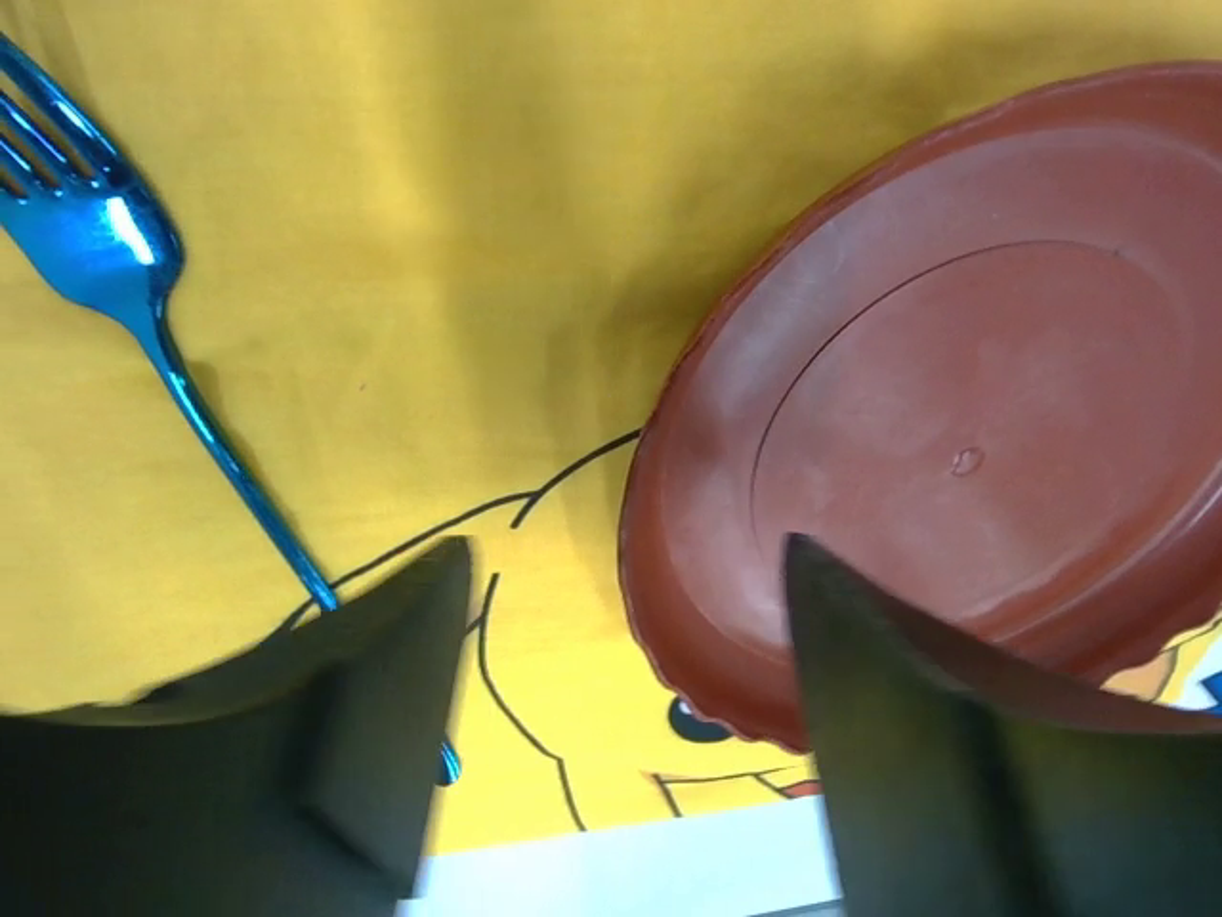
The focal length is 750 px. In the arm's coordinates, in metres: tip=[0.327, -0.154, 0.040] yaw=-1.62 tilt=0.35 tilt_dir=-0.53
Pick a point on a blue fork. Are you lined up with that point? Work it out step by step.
Blue fork: at (86, 220)
Spot straight below the gripper: (618, 527)
Offset right in the picture: about -0.083 m
Offset up in the picture: about 0.067 m
Picture right, in the arm's axes = (cos(yaw), sin(yaw)) = (cos(-1.62), sin(-1.62)) = (-0.049, -0.999)
Picture up, in the arm's axes = (-sin(yaw), cos(yaw)) = (0.999, -0.049)
Move = offset right * picture right + offset up * picture up = -0.083 * (-0.049, -0.999) + 0.067 * (0.999, -0.049) = (0.071, 0.080) m
Target = tip + move = (0.327, -0.154) + (0.071, 0.080) = (0.398, -0.074) m
Distance to move = sqrt(0.071^2 + 0.080^2) = 0.107 m
Lined up (within 0.02 m)? 0.107 >= 0.02, so no
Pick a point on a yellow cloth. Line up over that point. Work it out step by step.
Yellow cloth: at (464, 218)
Spot straight below the gripper: (618, 527)
Offset right in the picture: about -0.024 m
Offset up in the picture: about 0.063 m
Picture right, in the arm's axes = (cos(yaw), sin(yaw)) = (cos(-1.62), sin(-1.62)) = (-0.049, -0.999)
Picture up, in the arm's axes = (-sin(yaw), cos(yaw)) = (0.999, -0.049)
Move = offset right * picture right + offset up * picture up = -0.024 * (-0.049, -0.999) + 0.063 * (0.999, -0.049) = (0.064, 0.021) m
Target = tip + move = (0.327, -0.154) + (0.064, 0.021) = (0.391, -0.133) m
Distance to move = sqrt(0.064^2 + 0.021^2) = 0.067 m
Lined up to begin with (within 0.02 m)? 0.067 >= 0.02, so no
